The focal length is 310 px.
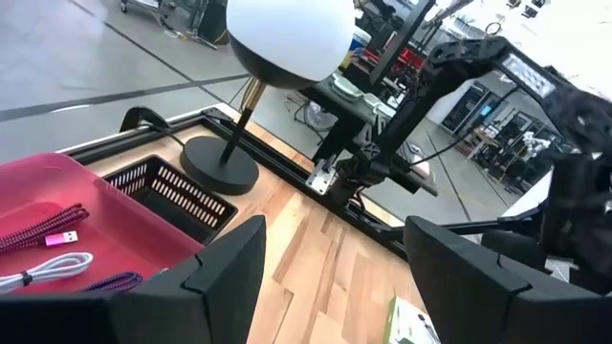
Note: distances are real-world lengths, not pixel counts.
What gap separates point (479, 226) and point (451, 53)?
49.1cm

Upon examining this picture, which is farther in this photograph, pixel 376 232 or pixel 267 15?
pixel 376 232

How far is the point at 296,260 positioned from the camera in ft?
2.031

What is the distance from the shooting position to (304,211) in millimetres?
776

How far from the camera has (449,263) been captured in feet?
0.254

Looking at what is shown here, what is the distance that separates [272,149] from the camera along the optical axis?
0.903 m

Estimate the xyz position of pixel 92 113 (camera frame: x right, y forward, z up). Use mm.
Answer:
(-1610, 2281, 463)

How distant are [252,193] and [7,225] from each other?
1.377 feet

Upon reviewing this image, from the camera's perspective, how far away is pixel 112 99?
253.1 centimetres

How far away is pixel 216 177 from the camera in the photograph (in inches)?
25.81

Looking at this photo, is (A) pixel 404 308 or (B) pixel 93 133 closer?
(A) pixel 404 308

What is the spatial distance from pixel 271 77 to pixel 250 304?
0.572 m

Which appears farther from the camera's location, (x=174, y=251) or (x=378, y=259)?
(x=378, y=259)

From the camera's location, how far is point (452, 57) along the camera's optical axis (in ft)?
1.801

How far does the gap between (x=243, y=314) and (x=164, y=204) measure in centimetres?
52.1

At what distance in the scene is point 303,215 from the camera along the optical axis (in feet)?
2.487

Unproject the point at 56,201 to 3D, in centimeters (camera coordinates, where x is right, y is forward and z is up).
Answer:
(-36.0, 43.8, -3.7)

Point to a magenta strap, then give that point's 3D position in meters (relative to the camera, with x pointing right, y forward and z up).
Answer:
(43, 232), at (-0.332, 0.383, -0.072)
